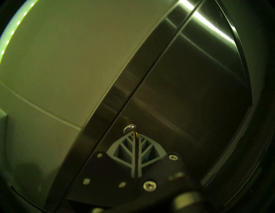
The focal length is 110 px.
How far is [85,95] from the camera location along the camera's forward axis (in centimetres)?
10.4

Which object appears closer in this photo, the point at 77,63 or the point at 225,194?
the point at 77,63

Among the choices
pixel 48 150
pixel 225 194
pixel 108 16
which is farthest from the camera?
pixel 225 194

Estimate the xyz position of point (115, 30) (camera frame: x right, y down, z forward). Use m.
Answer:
(-0.021, -0.075, 0.093)

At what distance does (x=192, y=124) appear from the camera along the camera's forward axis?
179 millimetres

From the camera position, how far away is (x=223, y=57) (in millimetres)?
153

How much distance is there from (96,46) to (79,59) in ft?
0.065

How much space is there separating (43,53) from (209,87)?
0.741 feet

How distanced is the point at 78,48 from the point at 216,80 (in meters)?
0.207

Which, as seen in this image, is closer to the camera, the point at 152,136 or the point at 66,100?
the point at 66,100

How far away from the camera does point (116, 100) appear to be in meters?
0.112

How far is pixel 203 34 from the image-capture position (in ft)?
0.405

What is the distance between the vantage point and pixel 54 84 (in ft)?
0.295

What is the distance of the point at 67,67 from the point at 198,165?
1.158ft

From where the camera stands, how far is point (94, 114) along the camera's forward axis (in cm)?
10.9

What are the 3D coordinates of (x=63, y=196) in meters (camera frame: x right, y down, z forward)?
(-0.122, 0.148, 0.132)

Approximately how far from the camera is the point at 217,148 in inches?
10.81

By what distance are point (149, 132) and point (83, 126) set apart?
8.6 cm

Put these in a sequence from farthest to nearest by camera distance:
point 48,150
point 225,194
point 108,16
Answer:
1. point 225,194
2. point 48,150
3. point 108,16

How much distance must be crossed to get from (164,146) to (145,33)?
162mm

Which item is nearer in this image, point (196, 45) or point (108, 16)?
point (108, 16)

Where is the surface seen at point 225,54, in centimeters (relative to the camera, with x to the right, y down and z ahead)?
(15.7, -9.3, 15.4)

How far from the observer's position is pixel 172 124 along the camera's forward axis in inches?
6.17
